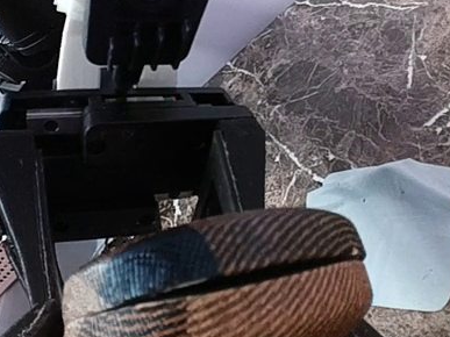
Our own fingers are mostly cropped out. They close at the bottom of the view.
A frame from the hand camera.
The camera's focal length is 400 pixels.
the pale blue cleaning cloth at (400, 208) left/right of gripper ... right
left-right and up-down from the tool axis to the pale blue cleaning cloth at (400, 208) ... right 15.9cm / down 8.7cm
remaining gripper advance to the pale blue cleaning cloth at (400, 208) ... 15.3cm
